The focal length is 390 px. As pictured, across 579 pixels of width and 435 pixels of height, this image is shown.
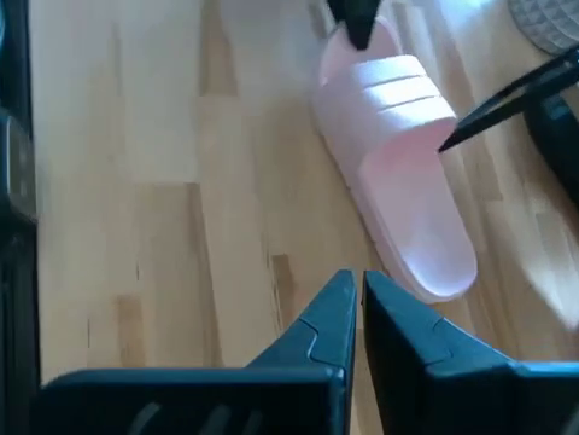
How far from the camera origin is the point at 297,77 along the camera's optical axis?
1.132 feet

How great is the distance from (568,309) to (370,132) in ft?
0.987

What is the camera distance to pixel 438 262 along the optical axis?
332mm

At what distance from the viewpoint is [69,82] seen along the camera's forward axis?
273 mm

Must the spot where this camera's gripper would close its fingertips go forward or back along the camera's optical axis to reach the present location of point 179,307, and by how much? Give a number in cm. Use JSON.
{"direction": "forward", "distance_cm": 14.7}

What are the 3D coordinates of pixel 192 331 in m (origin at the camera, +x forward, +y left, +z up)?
(0.254, 0.061, -0.072)

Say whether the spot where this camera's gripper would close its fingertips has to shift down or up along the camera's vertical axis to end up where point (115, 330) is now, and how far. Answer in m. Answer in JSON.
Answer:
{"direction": "down", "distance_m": 0.048}

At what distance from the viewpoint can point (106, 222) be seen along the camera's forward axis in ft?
0.837

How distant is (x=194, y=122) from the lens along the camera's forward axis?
298 millimetres

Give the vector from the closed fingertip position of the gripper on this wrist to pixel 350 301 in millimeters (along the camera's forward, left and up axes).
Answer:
(-25, 8, 1)

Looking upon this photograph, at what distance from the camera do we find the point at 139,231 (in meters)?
0.261

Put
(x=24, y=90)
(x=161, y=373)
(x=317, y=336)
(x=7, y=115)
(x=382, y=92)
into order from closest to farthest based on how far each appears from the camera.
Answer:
(x=161, y=373), (x=317, y=336), (x=7, y=115), (x=24, y=90), (x=382, y=92)

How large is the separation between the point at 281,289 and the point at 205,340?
6.2cm

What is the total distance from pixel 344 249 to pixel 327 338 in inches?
9.77

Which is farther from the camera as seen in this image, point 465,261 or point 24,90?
point 465,261

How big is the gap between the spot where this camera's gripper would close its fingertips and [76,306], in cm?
19.5

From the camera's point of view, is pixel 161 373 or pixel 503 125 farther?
pixel 503 125

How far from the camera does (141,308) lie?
24.7 centimetres

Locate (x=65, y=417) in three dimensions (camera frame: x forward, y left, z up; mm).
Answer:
(38, 21, -18)

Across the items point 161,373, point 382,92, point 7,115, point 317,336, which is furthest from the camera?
point 382,92

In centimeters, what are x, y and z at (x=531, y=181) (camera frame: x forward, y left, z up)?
(42.9, -28.2, 4.2)

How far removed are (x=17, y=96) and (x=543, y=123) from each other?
1.648 feet

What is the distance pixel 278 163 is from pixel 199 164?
6.1 centimetres

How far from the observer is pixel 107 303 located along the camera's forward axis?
242mm

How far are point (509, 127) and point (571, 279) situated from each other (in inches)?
7.39

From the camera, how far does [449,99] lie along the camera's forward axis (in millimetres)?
414

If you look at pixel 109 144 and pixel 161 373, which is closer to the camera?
pixel 161 373
